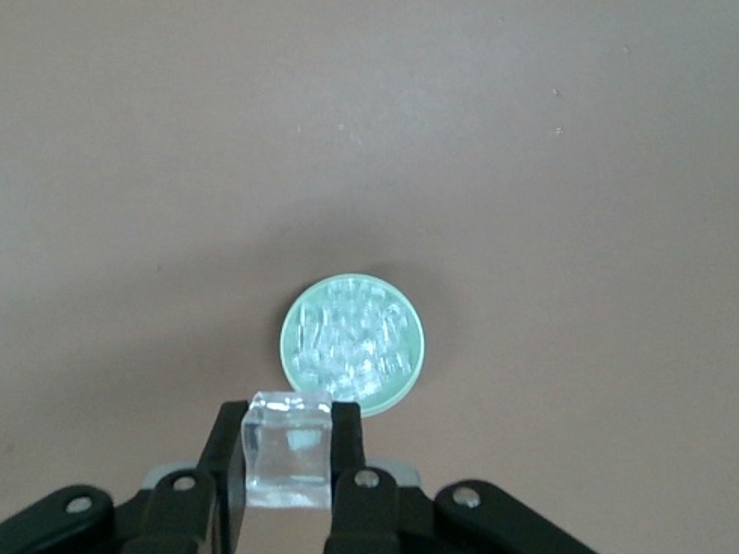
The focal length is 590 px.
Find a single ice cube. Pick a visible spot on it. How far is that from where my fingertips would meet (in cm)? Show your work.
Where the fingertips would meet: pixel (289, 434), depth ≈ 16.4 cm
Single ice cube: pixel (287, 452), depth ≈ 14.9 cm
Forward = object depth - fingertip depth = 14.9 - 16.4 = -1.5 cm
Right of the fingertips ≈ 0.0 cm
Down from the fingertips ≈ -0.1 cm
Total distance = √(forward² + right² + down²) = √((-1.5)² + 0.0² + (-0.1)²) = 1.5 cm
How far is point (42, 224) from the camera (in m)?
0.579
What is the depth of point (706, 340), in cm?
59.2
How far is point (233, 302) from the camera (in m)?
0.588
